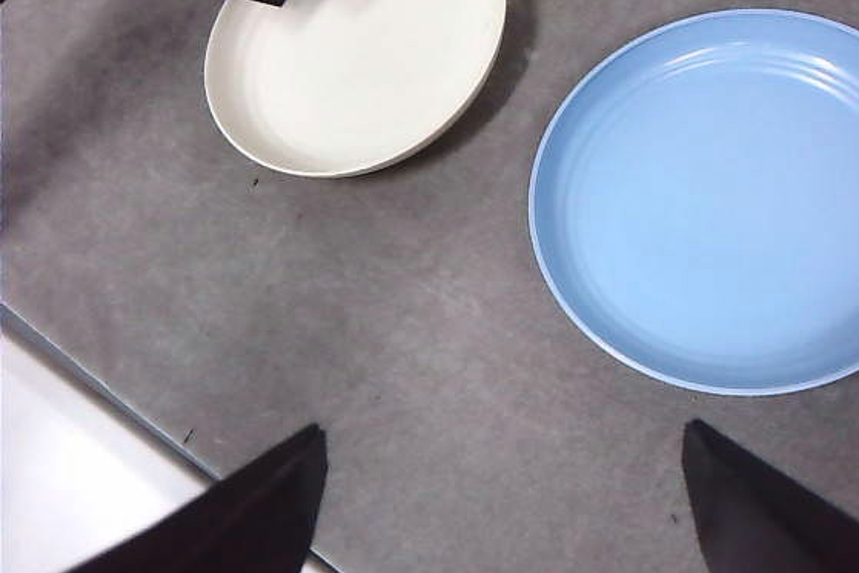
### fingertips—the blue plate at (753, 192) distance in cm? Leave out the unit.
26.8

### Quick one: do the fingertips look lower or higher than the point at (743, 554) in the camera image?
higher

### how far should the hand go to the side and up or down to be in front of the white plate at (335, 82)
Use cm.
10.7 left, then 2.9 up

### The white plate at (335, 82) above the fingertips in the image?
yes

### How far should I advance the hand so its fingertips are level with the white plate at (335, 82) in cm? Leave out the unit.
35.1

